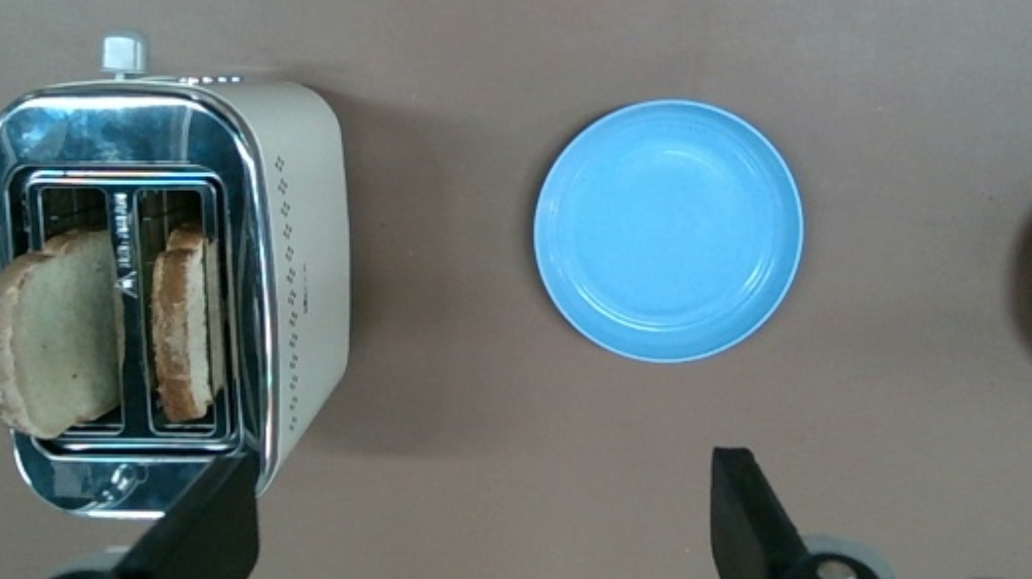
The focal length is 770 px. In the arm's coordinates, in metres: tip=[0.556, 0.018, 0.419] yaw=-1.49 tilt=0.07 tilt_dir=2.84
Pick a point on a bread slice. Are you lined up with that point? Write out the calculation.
Bread slice: at (48, 318)
Where the gripper would land: (540, 171)
Offset right in the image ≈ -0.251 m
Offset up in the image ≈ -0.042 m
Image right, in the arm's axes = (cos(yaw), sin(yaw)) = (cos(-1.49), sin(-1.49)) = (0.081, -0.997)
Image up, in the arm's axes = (-sin(yaw), cos(yaw)) = (0.997, 0.081)
Move = offset right × image right + offset up × image up = -0.251 × (0.081, -0.997) + (-0.042) × (0.997, 0.081) = (-0.062, 0.247) m
New position = tip + move = (0.556, 0.018) + (-0.062, 0.247) = (0.494, 0.265) m
Length of the move = √((-0.062)² + 0.247²) = 0.255 m
Lined up (within 0.02 m)? 0.255 ≥ 0.02, so no
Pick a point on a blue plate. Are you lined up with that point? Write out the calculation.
Blue plate: at (671, 229)
Where the gripper would land: (540, 171)
Offset right in the image ≈ 0.100 m
Offset up in the image ≈ -0.044 m
Image right, in the arm's axes = (cos(yaw), sin(yaw)) = (cos(-1.49), sin(-1.49)) = (0.081, -0.997)
Image up, in the arm's axes = (-sin(yaw), cos(yaw)) = (0.997, 0.081)
Move = offset right × image right + offset up × image up = 0.100 × (0.081, -0.997) + (-0.044) × (0.997, 0.081) = (-0.036, -0.103) m
New position = tip + move = (0.556, 0.018) + (-0.036, -0.103) = (0.520, -0.085) m
Length of the move = √((-0.036)² + (-0.103)²) = 0.109 m
Lined up (within 0.02 m)? 0.109 ≥ 0.02, so no
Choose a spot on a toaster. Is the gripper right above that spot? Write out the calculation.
Toaster: at (137, 157)
Where the gripper would land: (540, 171)
Offset right in the image ≈ -0.207 m
Offset up in the image ≈ 0.039 m
Image right, in the arm's axes = (cos(yaw), sin(yaw)) = (cos(-1.49), sin(-1.49)) = (0.081, -0.997)
Image up, in the arm's axes = (-sin(yaw), cos(yaw)) = (0.997, 0.081)
Move = offset right × image right + offset up × image up = -0.207 × (0.081, -0.997) + 0.039 × (0.997, 0.081) = (0.022, 0.210) m
New position = tip + move = (0.556, 0.018) + (0.022, 0.210) = (0.578, 0.228) m
Length of the move = √(0.022² + 0.210²) = 0.211 m
Lined up (within 0.02 m)? 0.211 ≥ 0.02, so no
